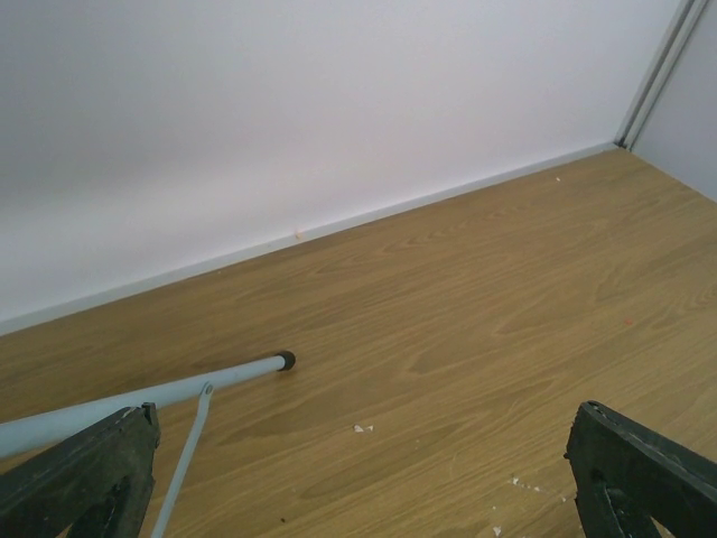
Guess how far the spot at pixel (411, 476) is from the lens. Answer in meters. About 0.371m.
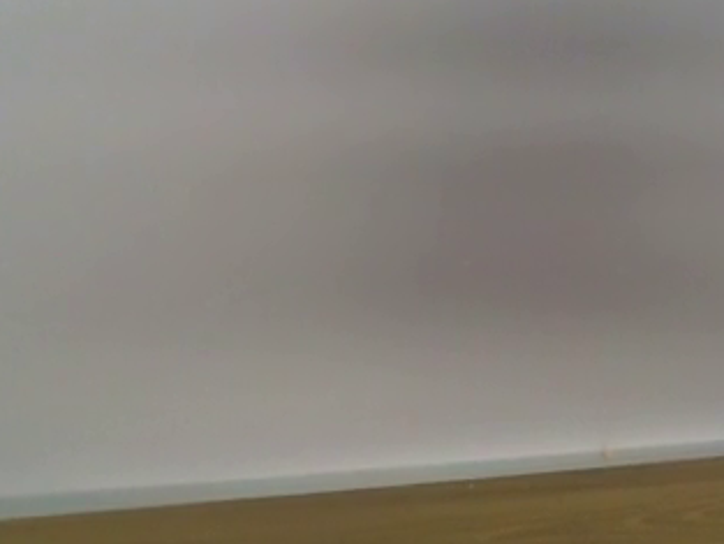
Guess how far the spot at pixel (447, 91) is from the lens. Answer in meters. About 0.537m.
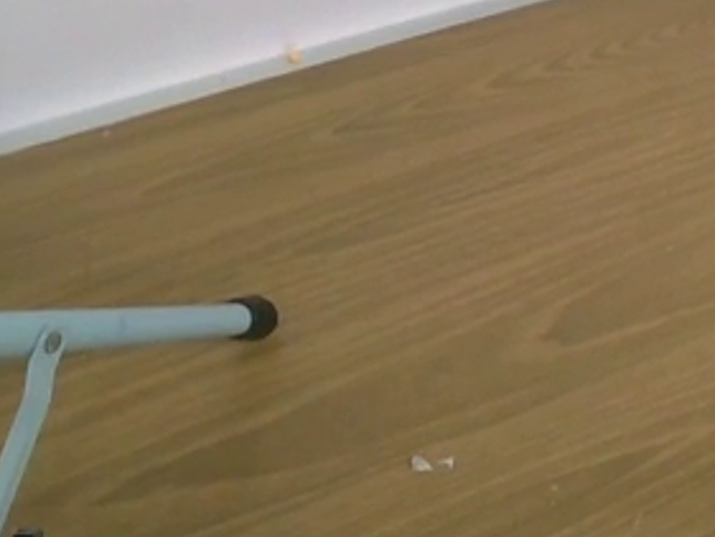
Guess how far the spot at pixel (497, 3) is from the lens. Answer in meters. About 0.605m.
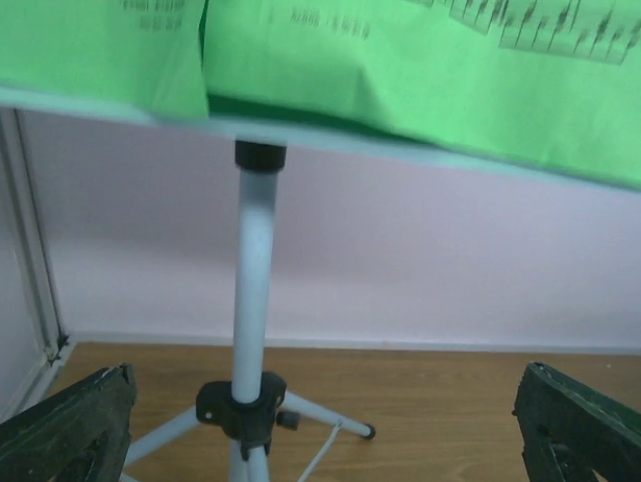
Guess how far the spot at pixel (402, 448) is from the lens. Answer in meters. About 0.538m.
